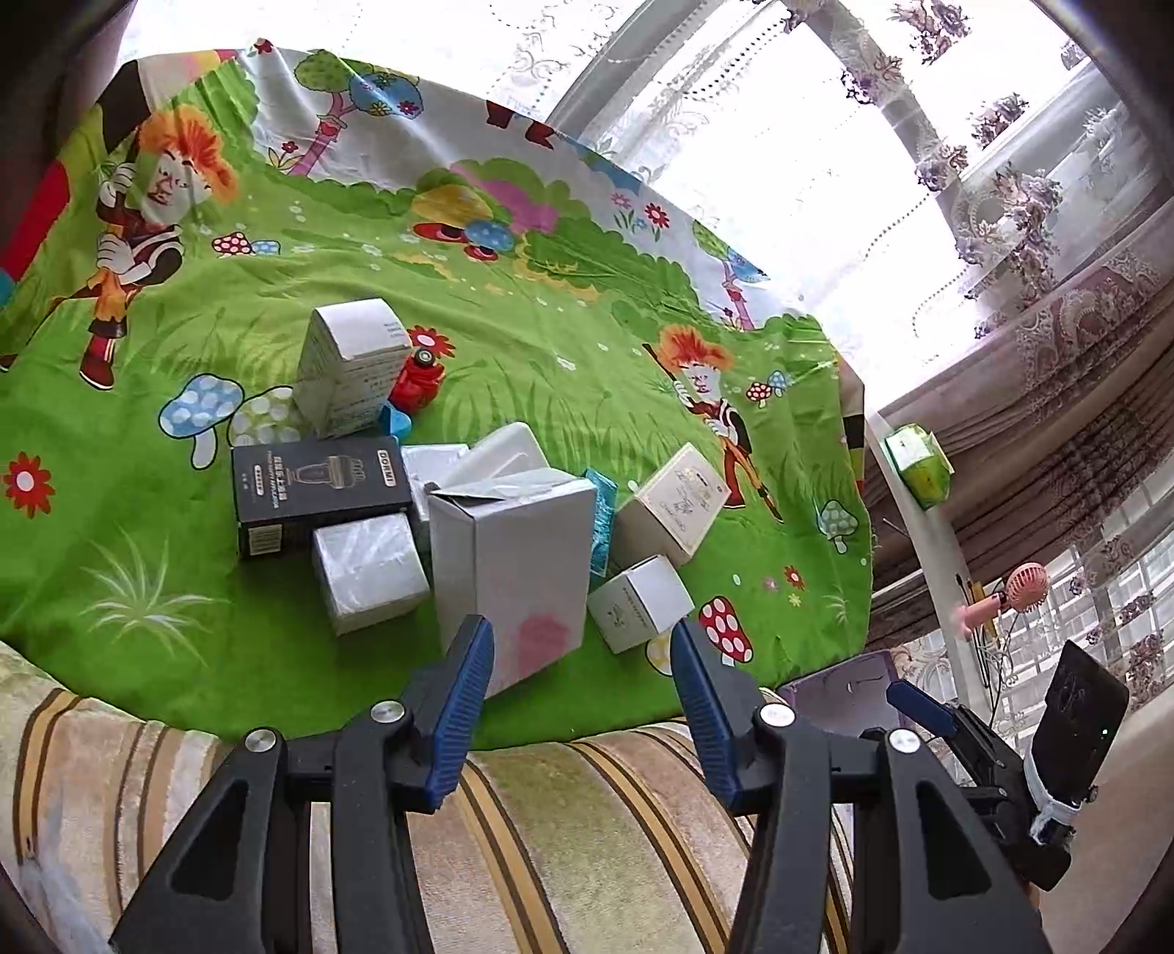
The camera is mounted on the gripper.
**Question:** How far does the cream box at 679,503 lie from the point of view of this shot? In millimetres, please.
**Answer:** Approximately 284 millimetres.

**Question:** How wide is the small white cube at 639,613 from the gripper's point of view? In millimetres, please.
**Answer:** Approximately 56 millimetres.

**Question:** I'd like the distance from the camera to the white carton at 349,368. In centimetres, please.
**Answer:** Approximately 17.6 centimetres.

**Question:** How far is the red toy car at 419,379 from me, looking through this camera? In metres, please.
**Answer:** Approximately 0.244 metres.

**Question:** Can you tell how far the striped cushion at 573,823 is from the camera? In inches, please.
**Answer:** Approximately 5.6 inches.

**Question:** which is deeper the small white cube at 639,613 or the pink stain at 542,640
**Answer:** The small white cube.

